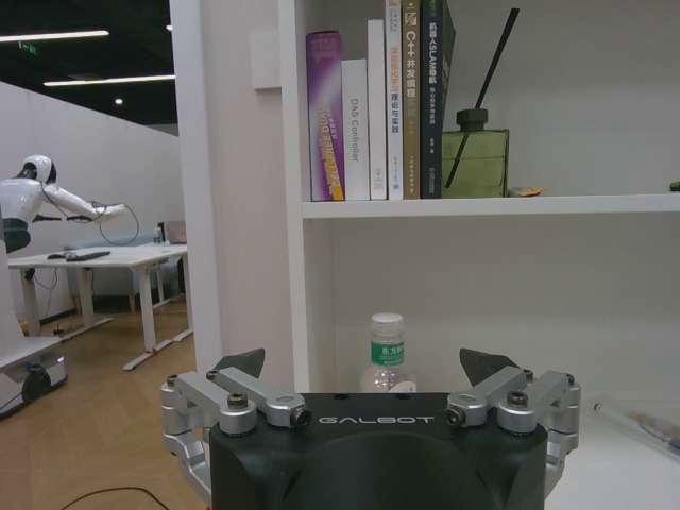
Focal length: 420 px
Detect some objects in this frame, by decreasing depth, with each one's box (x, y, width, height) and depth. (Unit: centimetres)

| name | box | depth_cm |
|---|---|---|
| white desk | [8, 244, 185, 127] | 299.6 |
| white humanoid robot | [0, 155, 126, 263] | 233.5 |
| clear plastic pen | [591, 397, 89, 63] | 57.4 |
| green glass bottle | [442, 108, 67, 91] | 55.2 |
| white desk | [545, 415, 135, 95] | 52.4 |
| clear plastic bottle | [360, 312, 56, 80] | 50.5 |
| white book | [385, 0, 19, 200] | 50.4 |
| brown book | [402, 0, 19, 200] | 50.2 |
| purple book | [306, 32, 38, 169] | 49.9 |
| white book | [341, 60, 29, 141] | 49.8 |
| white book | [368, 19, 19, 181] | 49.4 |
| black book | [421, 0, 35, 199] | 47.8 |

